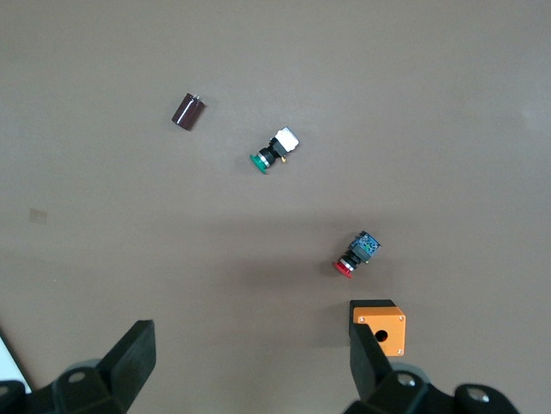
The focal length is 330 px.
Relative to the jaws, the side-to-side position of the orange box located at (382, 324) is eighteen centimetres to the right.
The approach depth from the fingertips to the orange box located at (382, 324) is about thirty-five centimetres.
